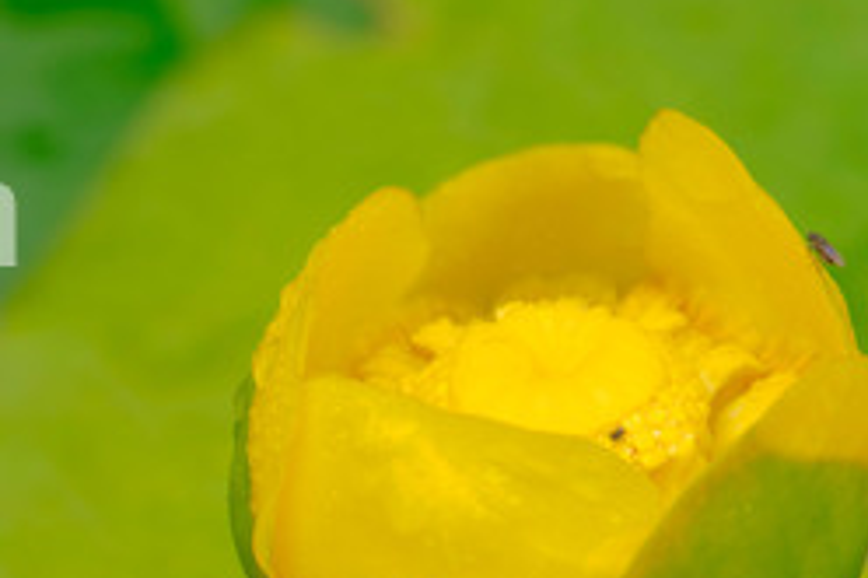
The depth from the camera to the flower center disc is 8.5 inches.
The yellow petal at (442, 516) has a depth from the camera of 8.0 inches.
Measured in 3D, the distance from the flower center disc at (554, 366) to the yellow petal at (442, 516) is 0.7 inches.
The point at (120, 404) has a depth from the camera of 12.4 inches.
